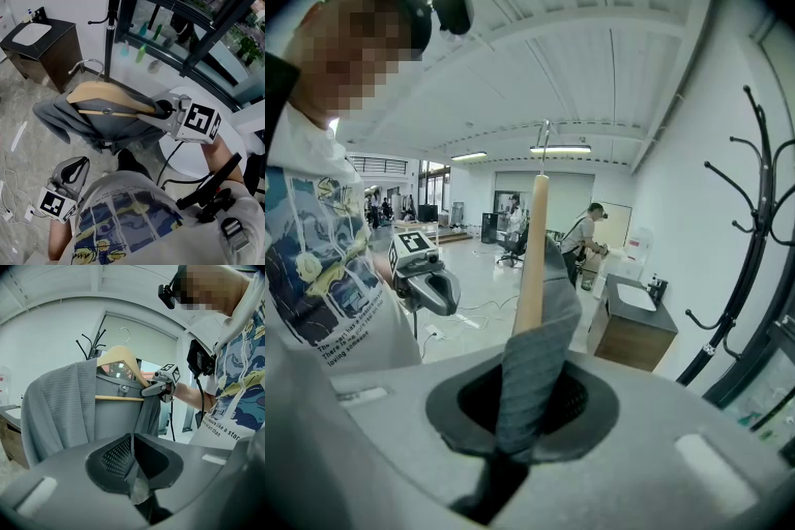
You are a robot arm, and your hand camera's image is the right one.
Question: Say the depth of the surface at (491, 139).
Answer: around 292 cm

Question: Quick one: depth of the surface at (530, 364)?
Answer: around 7 cm

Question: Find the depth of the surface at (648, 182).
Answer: around 222 cm

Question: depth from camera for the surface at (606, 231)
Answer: around 365 cm

